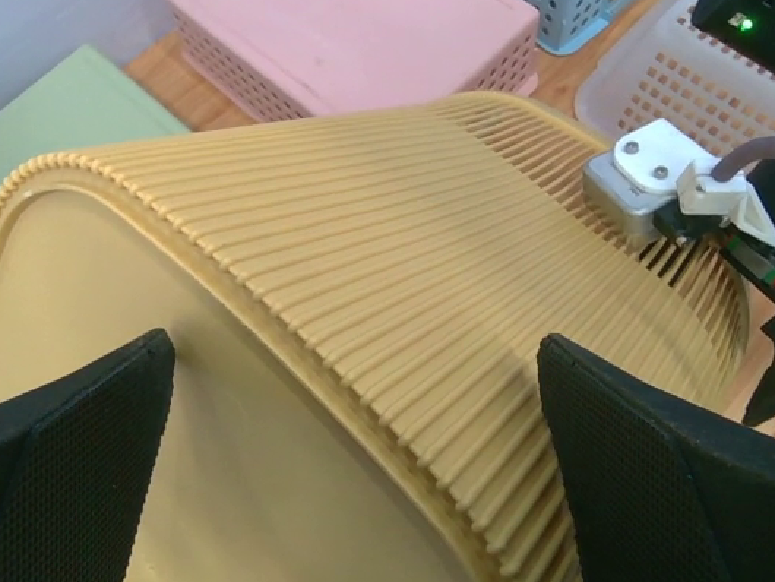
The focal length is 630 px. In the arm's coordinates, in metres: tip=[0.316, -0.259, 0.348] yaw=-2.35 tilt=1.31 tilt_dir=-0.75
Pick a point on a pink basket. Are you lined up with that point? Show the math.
Pink basket: pixel (335, 18)
Spot straight below the gripper: (354, 343)
Offset right in the picture ≈ -0.052 m
Offset up in the picture ≈ 0.354 m
Picture right, in the arm's axes = (cos(yaw), sin(yaw)) = (cos(-2.35), sin(-2.35)) = (-0.703, -0.711)
Picture up, in the arm's axes = (-sin(yaw), cos(yaw)) = (0.711, -0.703)
Move = offset right × picture right + offset up × picture up = -0.052 × (-0.703, -0.711) + 0.354 × (0.711, -0.703) = (0.288, -0.212) m
New position = tip + move = (0.316, -0.259) + (0.288, -0.212) = (0.604, -0.471) m
Length of the move = √(0.288² + (-0.212)²) = 0.358 m
Lined up (within 0.02 m)? 0.358 ≥ 0.02, so no
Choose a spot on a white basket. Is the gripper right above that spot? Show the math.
White basket: pixel (671, 75)
Spot straight below the gripper: (354, 343)
Offset right in the picture ≈ 0.207 m
Offset up in the picture ≈ 0.290 m
Picture right, in the arm's axes = (cos(yaw), sin(yaw)) = (cos(-2.35), sin(-2.35)) = (-0.703, -0.711)
Picture up, in the arm's axes = (-sin(yaw), cos(yaw)) = (0.711, -0.703)
Move = offset right × picture right + offset up × picture up = 0.207 × (-0.703, -0.711) + 0.290 × (0.711, -0.703) = (0.061, -0.351) m
New position = tip + move = (0.316, -0.259) + (0.061, -0.351) = (0.377, -0.610) m
Length of the move = √(0.061² + (-0.351)²) = 0.356 m
Lined up (within 0.02 m)? 0.356 ≥ 0.02, so no
